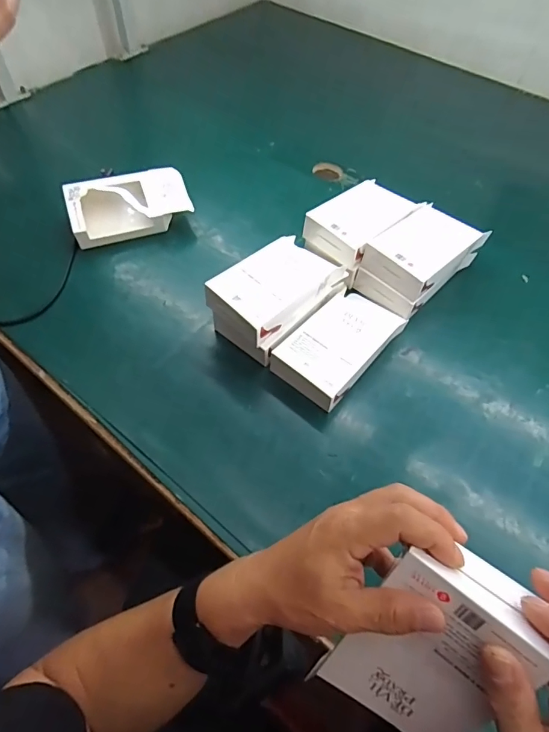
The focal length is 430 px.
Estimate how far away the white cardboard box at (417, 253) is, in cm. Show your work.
Edge pixels: (359, 267), (490, 232)
True size ≈ 19.1 cm
Size in pixels = √((490 − 359)² + (267 − 232)²) = 136 px
Depth = focal length × true size ÷ size in pixels = 430 × 19.1 ÷ 136 = 60.4 cm
